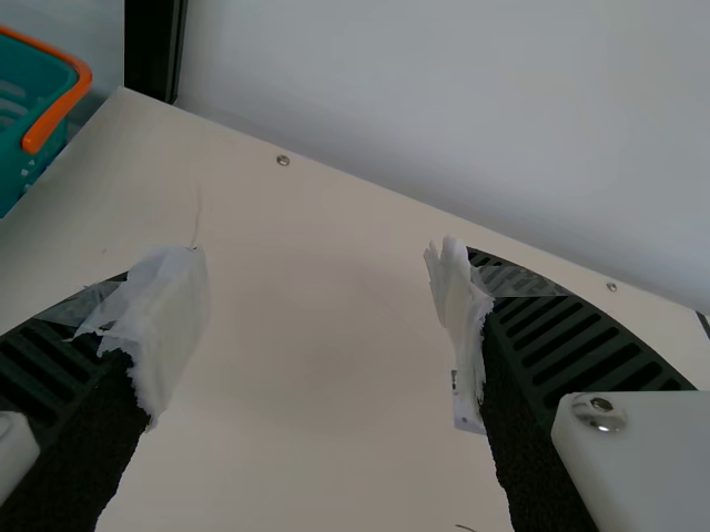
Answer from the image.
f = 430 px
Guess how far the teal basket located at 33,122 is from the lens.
approximately 273 mm
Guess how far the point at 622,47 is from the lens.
approximately 408 mm
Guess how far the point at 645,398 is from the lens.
approximately 68 mm
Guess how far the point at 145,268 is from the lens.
approximately 109 mm
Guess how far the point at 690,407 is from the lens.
approximately 67 mm
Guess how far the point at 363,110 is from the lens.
approximately 476 mm
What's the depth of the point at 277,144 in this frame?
approximately 513 mm
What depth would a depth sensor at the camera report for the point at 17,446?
approximately 65 mm
